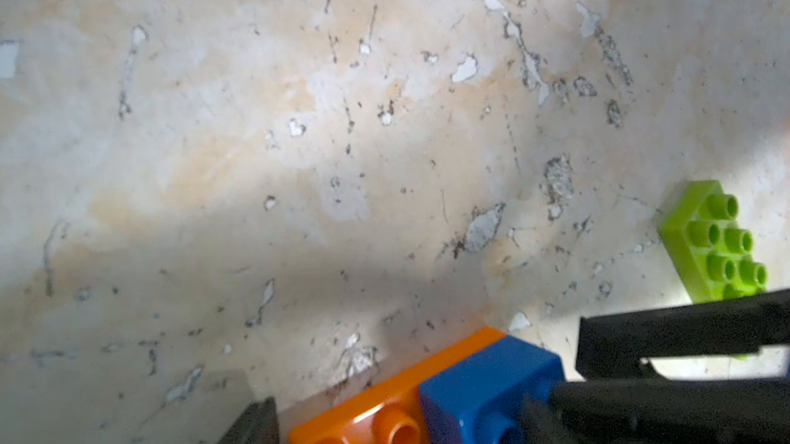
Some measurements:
If the image's left-right axis were reversed, which side of the scuffs at (x=490, y=0) would the green brick at (x=712, y=242) be on: right or left? left
If a person has spotted the scuffs at (x=490, y=0), is looking leftward in the picture the right advice for finding the green brick at (x=712, y=242)? no
Calling sorted(objects, key=lambda o: o.y) on pixel coordinates with y pointing down, which is first, the scuffs at (x=490, y=0) or the green brick at (x=712, y=242)? the scuffs
Reading the picture upward from its lower edge, which comes last, the green brick at (x=712, y=242) or the scuffs at (x=490, y=0)? the scuffs
